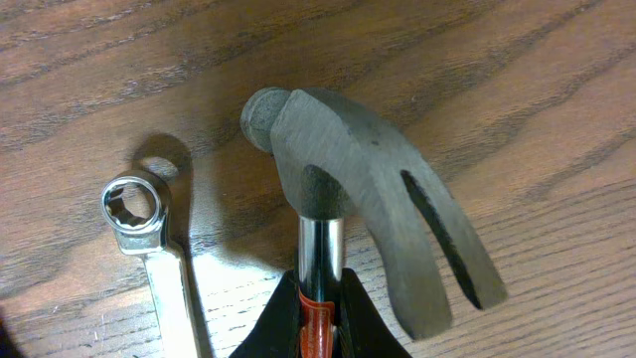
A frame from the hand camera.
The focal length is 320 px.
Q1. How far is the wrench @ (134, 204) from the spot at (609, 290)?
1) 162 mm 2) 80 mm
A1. 1) 162 mm

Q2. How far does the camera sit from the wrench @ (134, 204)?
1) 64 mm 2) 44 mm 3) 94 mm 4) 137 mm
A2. 3) 94 mm

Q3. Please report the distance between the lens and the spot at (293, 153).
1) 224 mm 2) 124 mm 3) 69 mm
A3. 3) 69 mm

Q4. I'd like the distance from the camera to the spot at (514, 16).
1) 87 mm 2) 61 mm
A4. 1) 87 mm

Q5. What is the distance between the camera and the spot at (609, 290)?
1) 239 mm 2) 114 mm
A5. 2) 114 mm

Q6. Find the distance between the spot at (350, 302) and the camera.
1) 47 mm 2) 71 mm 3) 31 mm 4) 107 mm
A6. 2) 71 mm

